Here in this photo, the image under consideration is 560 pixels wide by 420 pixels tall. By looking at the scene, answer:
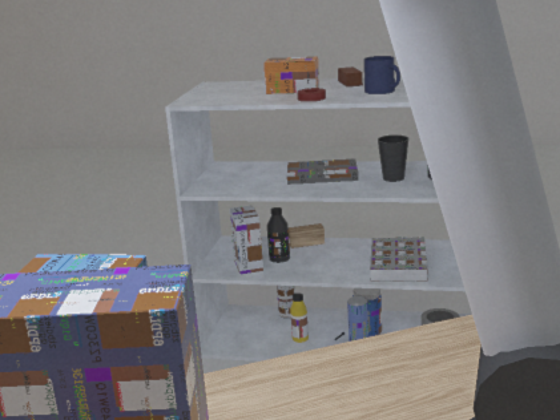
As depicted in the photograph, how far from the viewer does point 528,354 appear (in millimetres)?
529

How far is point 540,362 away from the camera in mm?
523

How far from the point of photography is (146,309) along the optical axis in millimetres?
450

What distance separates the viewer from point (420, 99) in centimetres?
50.9

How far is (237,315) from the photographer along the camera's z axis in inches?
91.90

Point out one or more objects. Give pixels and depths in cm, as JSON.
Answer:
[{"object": "box", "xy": [71, 416], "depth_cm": 47.4}]

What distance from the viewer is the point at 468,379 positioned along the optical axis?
2.483 ft

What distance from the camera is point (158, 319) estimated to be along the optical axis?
450mm

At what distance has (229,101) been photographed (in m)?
1.909
